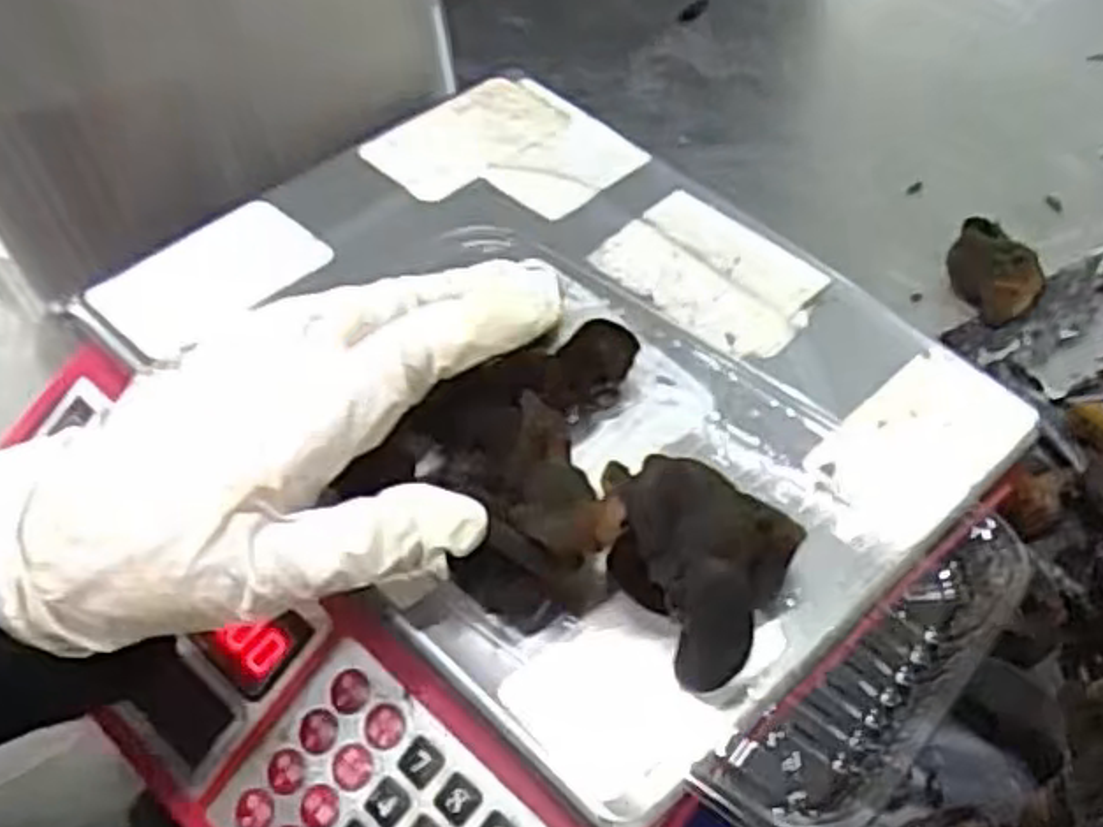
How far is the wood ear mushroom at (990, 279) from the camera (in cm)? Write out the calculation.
Opposite edges: (951, 244), (1035, 308)
Real size ≈ 5.6 cm
Apparent size = √((1035 − 951)² + (308 − 244)²) = 106 px
Focal length ≈ 1100 px
Distance from the camera = focal length × real size / apparent size = 1100 × 5.6 / 106 = 58.1 cm
